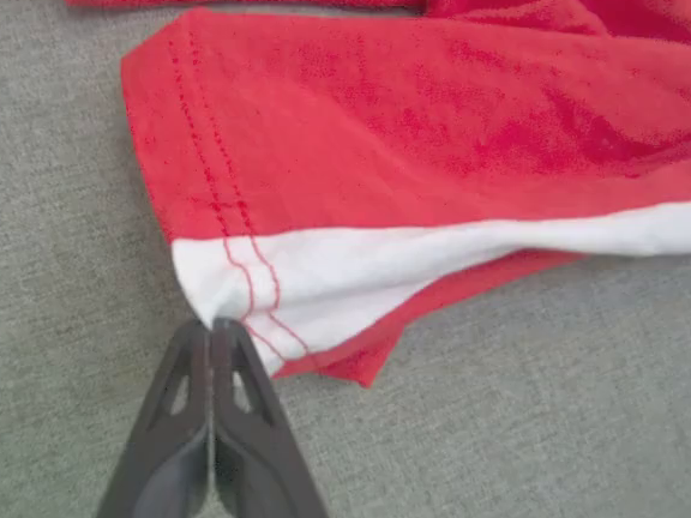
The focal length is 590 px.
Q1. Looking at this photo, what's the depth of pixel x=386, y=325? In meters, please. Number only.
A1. 0.143

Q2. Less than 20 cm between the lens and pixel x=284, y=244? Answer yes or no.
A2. Yes

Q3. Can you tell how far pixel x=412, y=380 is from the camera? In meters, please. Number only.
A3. 0.160

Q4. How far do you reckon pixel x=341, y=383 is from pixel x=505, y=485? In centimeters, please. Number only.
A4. 5.4

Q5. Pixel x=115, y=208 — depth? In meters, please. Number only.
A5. 0.135

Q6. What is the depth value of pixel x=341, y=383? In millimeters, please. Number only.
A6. 151

